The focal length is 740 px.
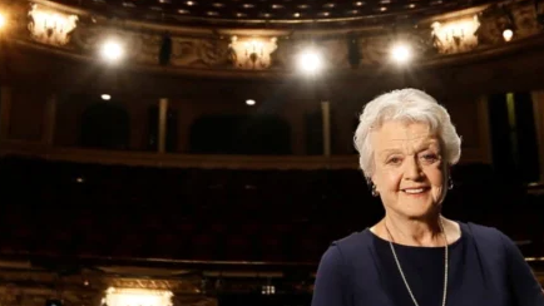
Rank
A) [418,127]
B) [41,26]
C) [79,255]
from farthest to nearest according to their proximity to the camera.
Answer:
[41,26] → [79,255] → [418,127]

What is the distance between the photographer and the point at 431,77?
8743 mm

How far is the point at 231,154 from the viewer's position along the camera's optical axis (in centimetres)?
1062

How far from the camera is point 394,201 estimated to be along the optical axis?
100cm

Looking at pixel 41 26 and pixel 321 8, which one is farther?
pixel 321 8

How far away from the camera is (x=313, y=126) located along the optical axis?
11.0 meters

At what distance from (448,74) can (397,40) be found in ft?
2.36

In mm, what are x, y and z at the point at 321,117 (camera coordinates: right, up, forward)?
(743, 537, 11035)

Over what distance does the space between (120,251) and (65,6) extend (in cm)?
315

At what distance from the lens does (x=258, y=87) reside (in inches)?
353

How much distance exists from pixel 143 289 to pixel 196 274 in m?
0.45

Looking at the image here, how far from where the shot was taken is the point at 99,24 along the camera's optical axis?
846cm

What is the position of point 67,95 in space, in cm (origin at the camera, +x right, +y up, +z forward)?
(-298, 83, 1075)

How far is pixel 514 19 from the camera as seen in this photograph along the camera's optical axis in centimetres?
813

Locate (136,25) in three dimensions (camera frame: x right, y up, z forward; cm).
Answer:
(-160, 150, 867)

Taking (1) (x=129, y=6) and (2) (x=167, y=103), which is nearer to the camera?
(1) (x=129, y=6)

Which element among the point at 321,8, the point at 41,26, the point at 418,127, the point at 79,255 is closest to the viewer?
the point at 418,127

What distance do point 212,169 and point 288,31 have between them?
2120 mm

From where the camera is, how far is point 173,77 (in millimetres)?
8786

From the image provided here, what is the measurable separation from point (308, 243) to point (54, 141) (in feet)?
16.9

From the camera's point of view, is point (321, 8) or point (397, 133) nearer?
point (397, 133)

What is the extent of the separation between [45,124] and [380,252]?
392 inches

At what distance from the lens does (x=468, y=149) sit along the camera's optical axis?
10.6 meters
